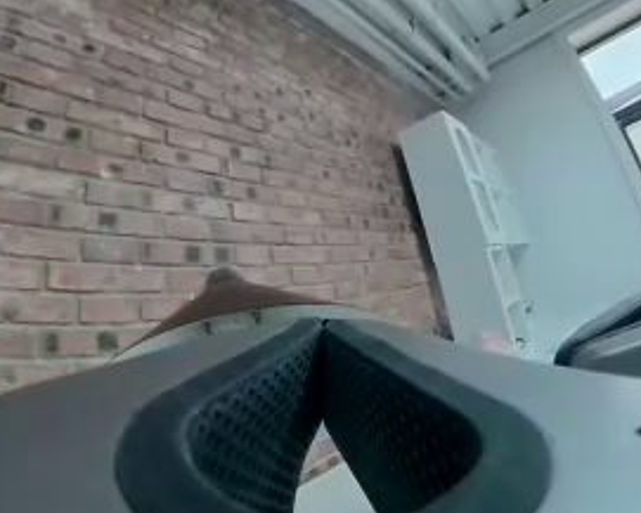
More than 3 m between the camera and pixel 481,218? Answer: No.
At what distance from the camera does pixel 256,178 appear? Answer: 1.00 m.
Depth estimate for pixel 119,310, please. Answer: 0.66 m.
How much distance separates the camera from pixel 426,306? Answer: 1.55 m.
